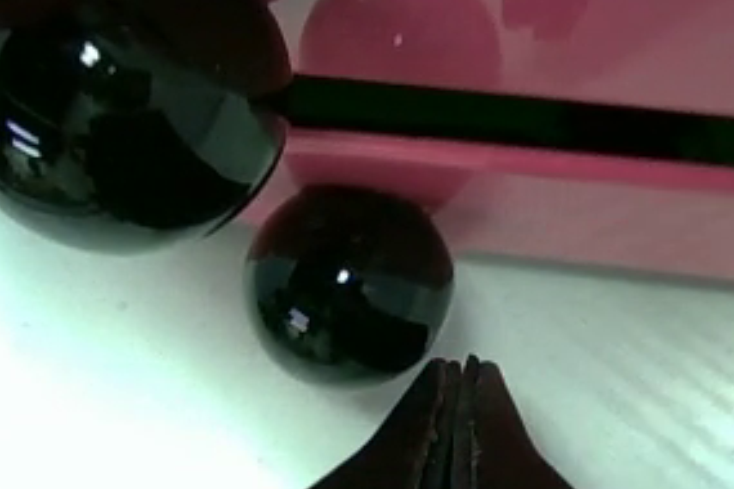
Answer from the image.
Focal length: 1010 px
Distance of the black knob seen at 346,266 from the lens? Tell me briefly.
The black knob seen at 346,266 is at a depth of 135 millimetres.
How much jaw opening does the black knob seen at 346,266 require? Tell me briefly.
Side to side, the width of the black knob seen at 346,266 is about 29 millimetres.
